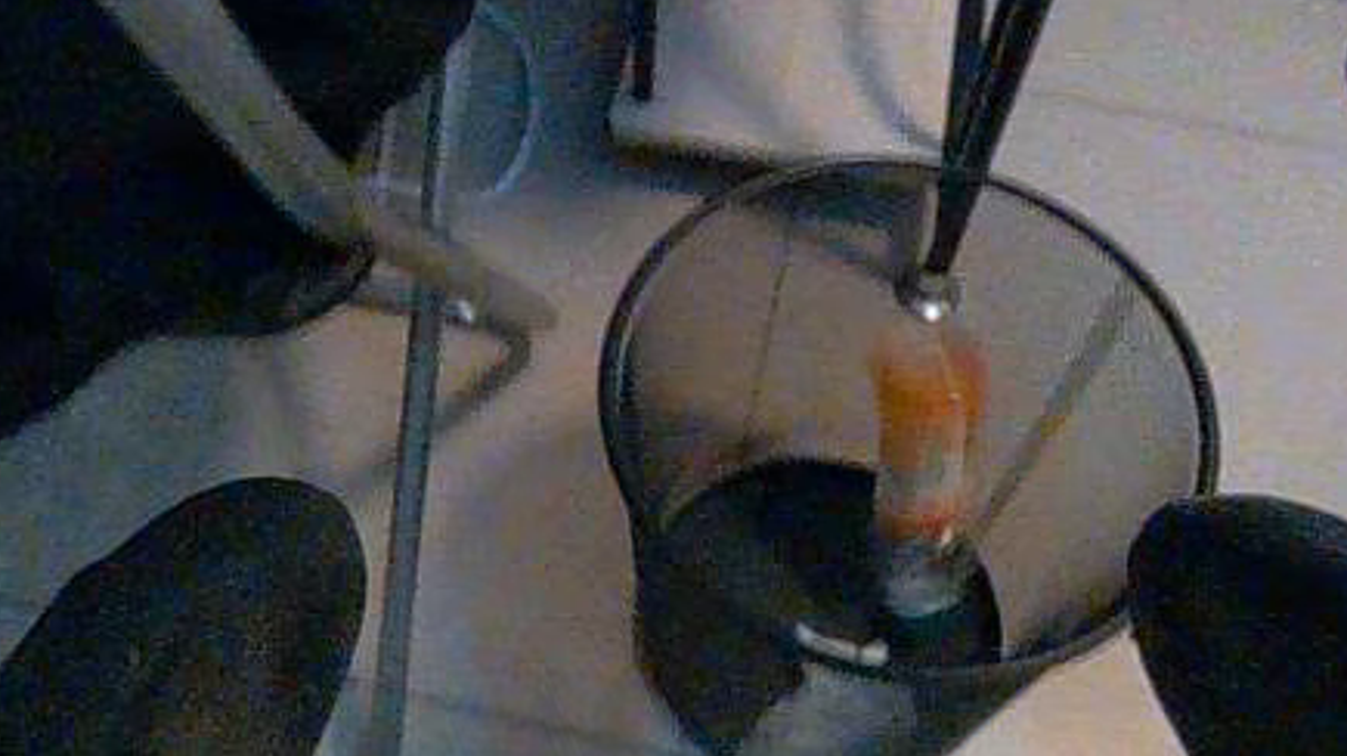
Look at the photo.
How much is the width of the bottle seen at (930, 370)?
5.0 centimetres.
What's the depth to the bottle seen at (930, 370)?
64.6 centimetres.
